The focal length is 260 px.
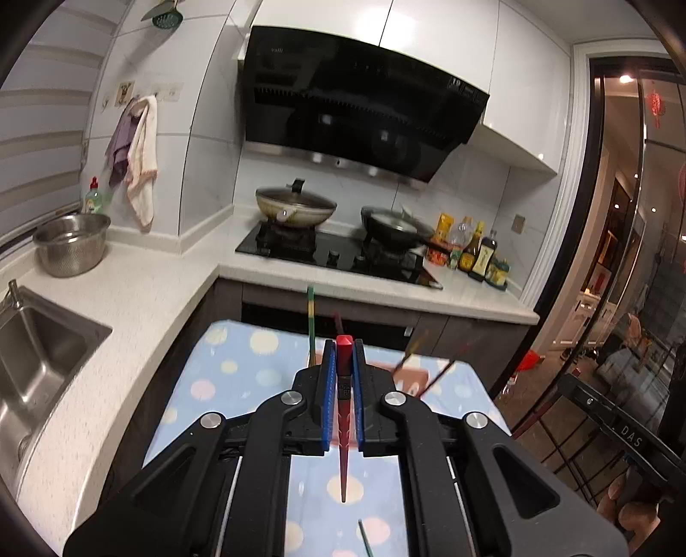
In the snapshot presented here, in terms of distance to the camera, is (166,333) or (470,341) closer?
(166,333)

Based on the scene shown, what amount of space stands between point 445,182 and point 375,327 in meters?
0.892

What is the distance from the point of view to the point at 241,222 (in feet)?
3.633

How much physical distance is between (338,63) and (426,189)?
79.4cm

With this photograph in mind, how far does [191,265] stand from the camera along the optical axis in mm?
655

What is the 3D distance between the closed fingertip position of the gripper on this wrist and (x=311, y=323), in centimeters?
22.4

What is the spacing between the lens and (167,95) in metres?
0.483

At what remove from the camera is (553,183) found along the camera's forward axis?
3.023 ft

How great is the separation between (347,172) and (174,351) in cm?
107.1

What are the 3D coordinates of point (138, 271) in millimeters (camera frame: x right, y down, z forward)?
(-539, -18, 539)

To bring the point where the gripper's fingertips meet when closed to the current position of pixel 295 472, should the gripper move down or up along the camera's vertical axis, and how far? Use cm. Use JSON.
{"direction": "down", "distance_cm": 24.8}

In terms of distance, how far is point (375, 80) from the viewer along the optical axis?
719 millimetres

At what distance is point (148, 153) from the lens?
52.0 centimetres

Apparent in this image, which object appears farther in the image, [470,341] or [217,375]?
[470,341]

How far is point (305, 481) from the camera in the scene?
29.2 cm

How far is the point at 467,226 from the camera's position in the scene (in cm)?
129.2

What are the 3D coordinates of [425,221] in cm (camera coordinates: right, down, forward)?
(43.7, -30.2, 134.7)

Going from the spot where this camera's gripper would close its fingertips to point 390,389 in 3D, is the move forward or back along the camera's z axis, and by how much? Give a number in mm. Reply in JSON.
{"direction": "back", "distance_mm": 42}

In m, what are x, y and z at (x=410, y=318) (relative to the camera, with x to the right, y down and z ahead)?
(0.229, 0.137, 0.877)

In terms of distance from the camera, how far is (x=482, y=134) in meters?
0.909

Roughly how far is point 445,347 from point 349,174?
89.4cm

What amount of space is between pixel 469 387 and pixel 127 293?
848 millimetres

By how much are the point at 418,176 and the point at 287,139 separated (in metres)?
0.630

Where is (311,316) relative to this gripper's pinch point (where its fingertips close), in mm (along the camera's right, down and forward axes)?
(-43, 17, 218)

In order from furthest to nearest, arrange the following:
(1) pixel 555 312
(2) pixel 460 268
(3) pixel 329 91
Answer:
(1) pixel 555 312 → (2) pixel 460 268 → (3) pixel 329 91

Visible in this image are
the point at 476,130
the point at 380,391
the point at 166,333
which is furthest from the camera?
the point at 476,130

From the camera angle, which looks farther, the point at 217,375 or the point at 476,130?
the point at 476,130
